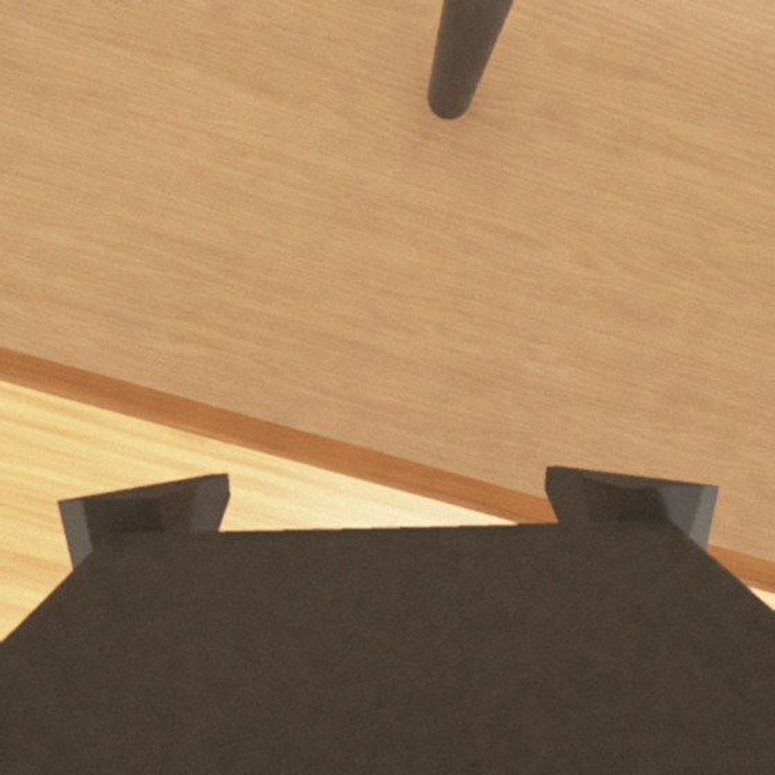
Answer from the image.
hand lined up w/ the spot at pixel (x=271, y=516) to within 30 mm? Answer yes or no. no
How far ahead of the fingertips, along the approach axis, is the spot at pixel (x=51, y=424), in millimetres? about 15 mm
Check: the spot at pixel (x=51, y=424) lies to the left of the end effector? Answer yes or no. yes
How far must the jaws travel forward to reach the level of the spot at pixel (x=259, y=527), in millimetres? about 11 mm
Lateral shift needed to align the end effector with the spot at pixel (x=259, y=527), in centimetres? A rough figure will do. left 5 cm
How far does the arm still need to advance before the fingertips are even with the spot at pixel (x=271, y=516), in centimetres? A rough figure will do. about 1 cm
